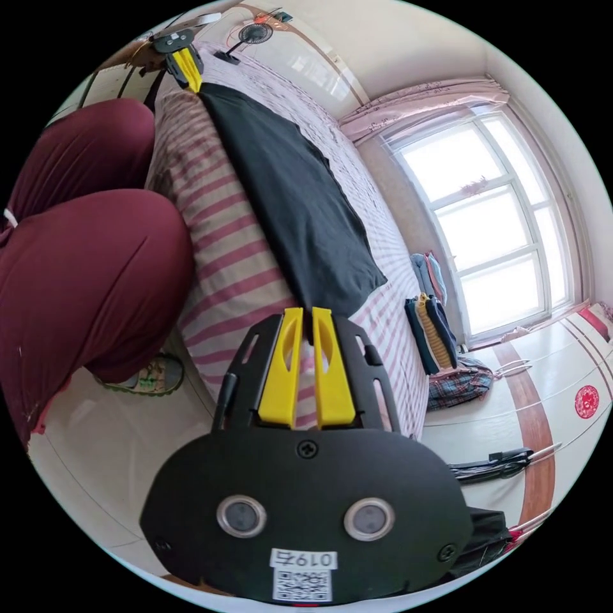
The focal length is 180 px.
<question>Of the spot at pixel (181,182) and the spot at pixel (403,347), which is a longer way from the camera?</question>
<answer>It would be the spot at pixel (403,347).</answer>
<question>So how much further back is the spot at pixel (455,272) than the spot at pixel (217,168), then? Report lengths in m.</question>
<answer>Depth difference is 2.15 m.</answer>
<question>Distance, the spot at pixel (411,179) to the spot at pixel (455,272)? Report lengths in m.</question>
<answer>Around 1.74 m.</answer>
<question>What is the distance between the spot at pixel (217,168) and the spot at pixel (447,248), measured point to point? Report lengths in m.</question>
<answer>My estimate is 3.39 m.</answer>
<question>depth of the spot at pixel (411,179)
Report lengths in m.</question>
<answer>It's about 2.18 m away.</answer>
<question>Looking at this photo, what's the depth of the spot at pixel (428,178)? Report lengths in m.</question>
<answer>It's about 2.20 m away.</answer>
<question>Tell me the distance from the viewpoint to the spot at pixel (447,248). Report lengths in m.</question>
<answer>Depth: 2.38 m.</answer>
